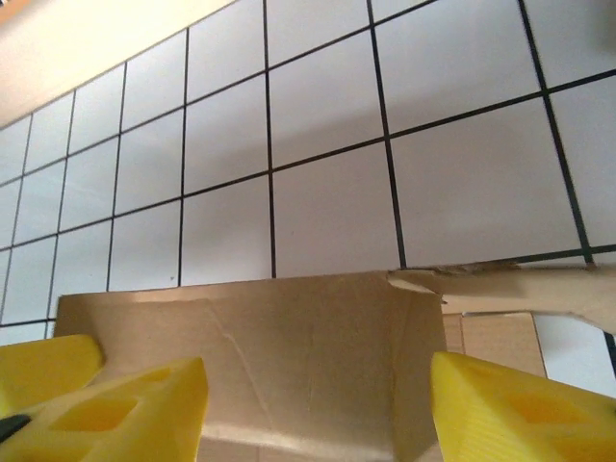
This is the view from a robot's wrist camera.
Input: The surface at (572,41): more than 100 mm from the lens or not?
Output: yes
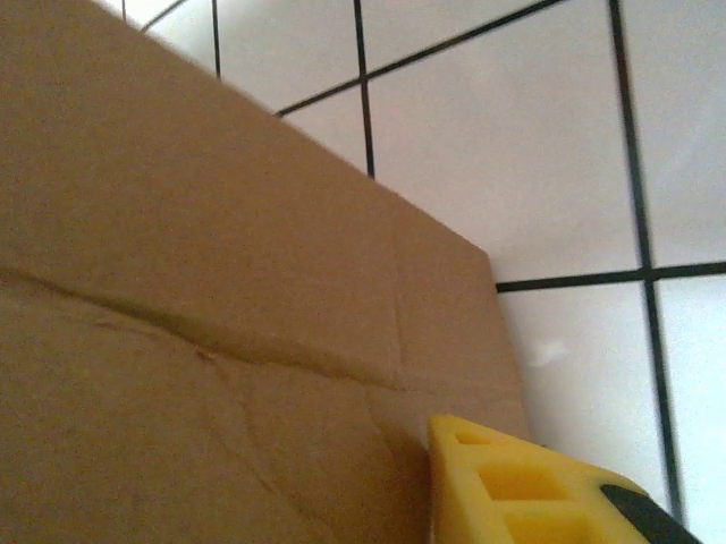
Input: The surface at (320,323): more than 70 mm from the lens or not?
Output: yes
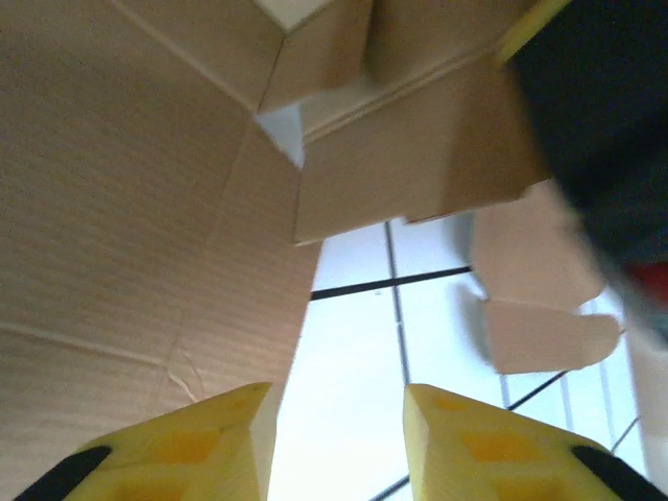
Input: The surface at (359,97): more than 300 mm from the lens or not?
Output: no
